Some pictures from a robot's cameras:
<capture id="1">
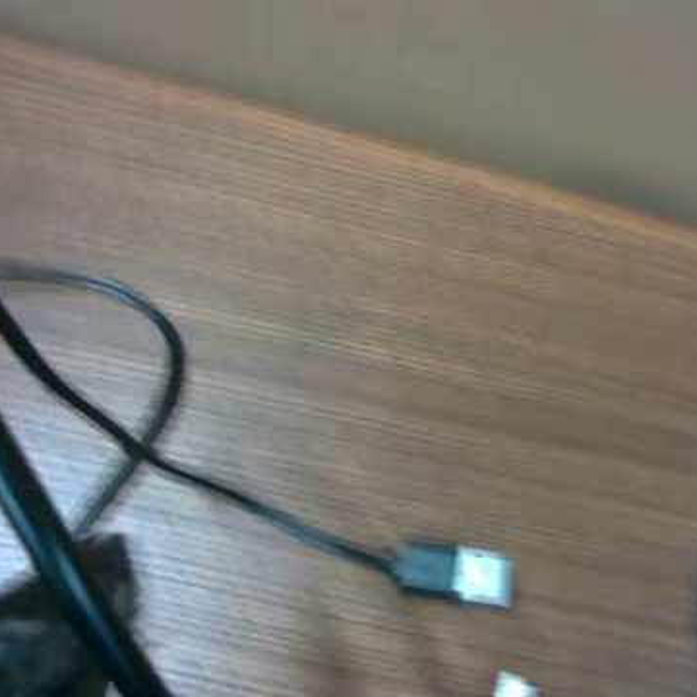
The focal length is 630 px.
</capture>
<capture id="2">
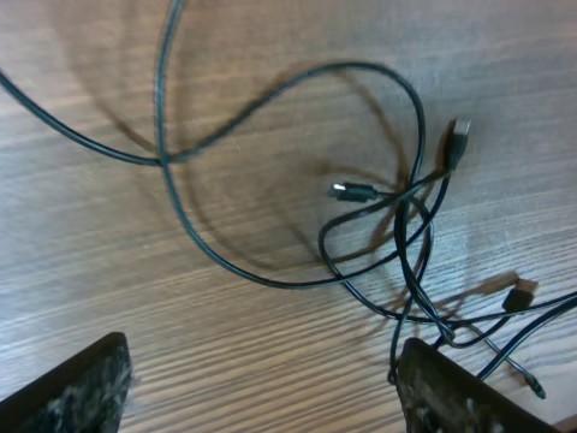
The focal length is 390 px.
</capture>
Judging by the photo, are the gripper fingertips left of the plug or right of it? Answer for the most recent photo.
Left.
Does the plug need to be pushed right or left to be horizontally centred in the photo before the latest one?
Left.
